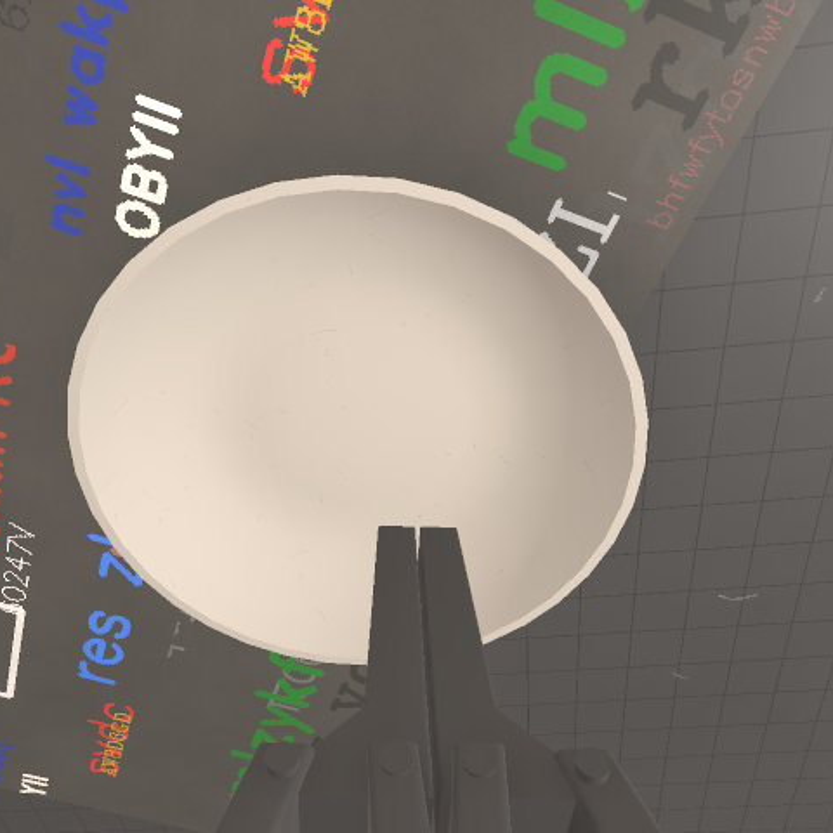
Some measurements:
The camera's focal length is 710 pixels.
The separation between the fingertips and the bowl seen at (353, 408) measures 0.07 meters.
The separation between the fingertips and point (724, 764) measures 0.23 meters.
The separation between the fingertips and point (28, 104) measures 0.14 meters.
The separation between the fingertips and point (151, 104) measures 0.12 meters.
